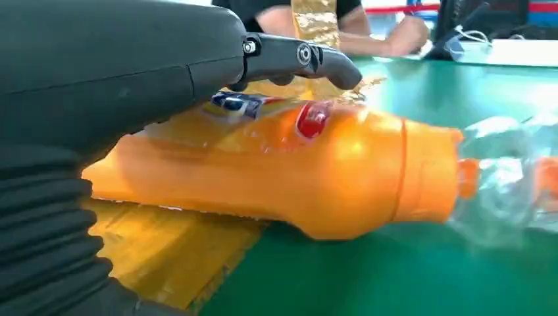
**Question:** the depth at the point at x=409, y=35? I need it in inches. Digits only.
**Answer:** 27.9

